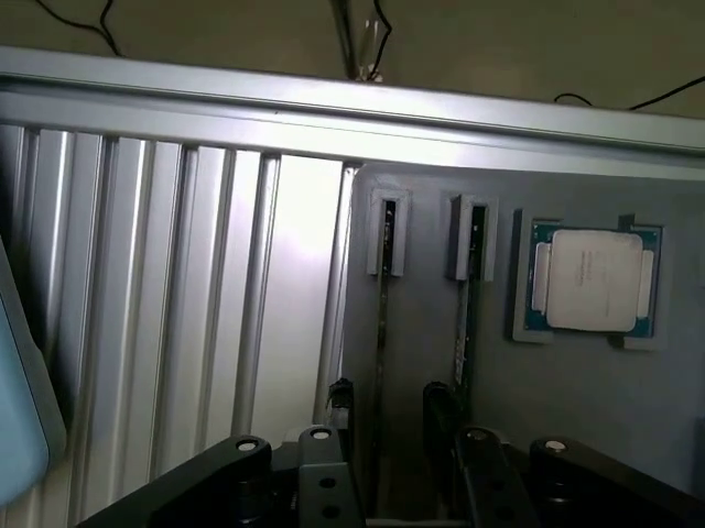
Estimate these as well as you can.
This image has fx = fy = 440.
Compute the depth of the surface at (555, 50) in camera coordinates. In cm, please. Maybe 102.9 centimetres.
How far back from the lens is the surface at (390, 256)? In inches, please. Depth: 6.9 inches.
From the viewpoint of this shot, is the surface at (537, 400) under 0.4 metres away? yes
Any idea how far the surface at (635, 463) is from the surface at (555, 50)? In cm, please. Best guess: 109.8 centimetres.
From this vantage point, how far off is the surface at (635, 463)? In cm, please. Around 19.4 centimetres.
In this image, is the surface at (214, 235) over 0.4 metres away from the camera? no
